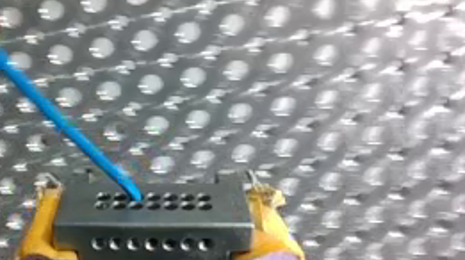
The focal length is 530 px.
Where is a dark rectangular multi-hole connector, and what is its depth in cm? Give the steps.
Location: (187, 225)
Edges: (53, 224), (249, 218)
Size in pixels = √((249 − 53)² + (224 − 218)²) = 196 px
Real size ≈ 4.3 cm
Depth = focal length × real size / size in pixels = 530 × 4.3 / 196 = 11.6 cm
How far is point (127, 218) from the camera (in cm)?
11.8
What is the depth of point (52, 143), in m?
0.266
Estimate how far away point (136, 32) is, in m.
0.244
